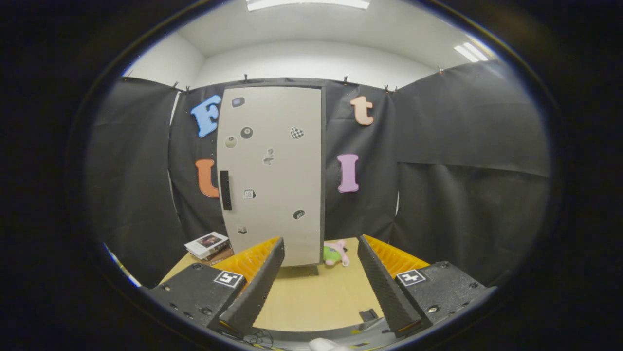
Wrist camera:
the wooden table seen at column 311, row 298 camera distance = 0.484 meters
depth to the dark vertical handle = 0.491 meters
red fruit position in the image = Not visible
